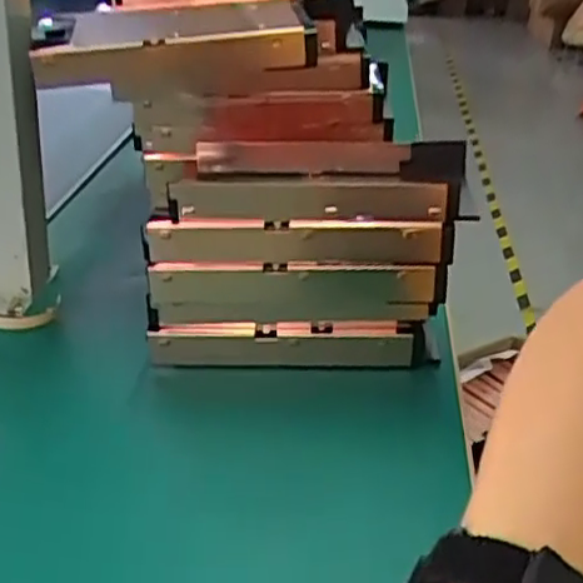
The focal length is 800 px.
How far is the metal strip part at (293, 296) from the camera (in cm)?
48.7
